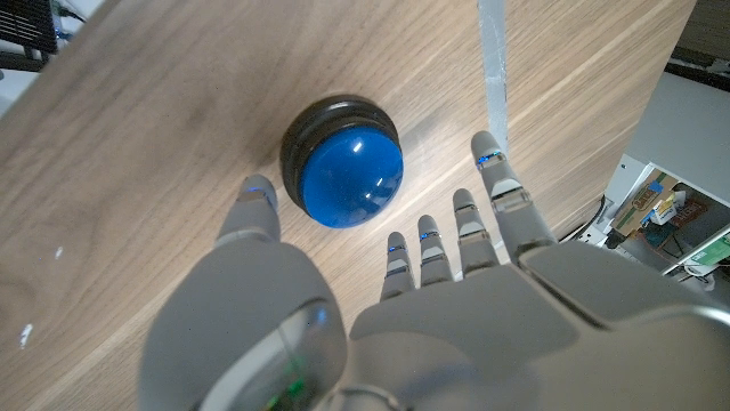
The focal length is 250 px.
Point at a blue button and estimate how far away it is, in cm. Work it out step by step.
Location: (354, 169)
Edges: (311, 216), (389, 138)
Apparent size = √((389 − 311)² + (216 − 138)²) = 110 px
True size ≈ 6.8 cm
Distance = focal length × true size / apparent size = 250 × 6.8 / 110 = 15.5 cm
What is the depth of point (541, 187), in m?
0.366
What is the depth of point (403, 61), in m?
0.163
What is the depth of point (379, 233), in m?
0.273
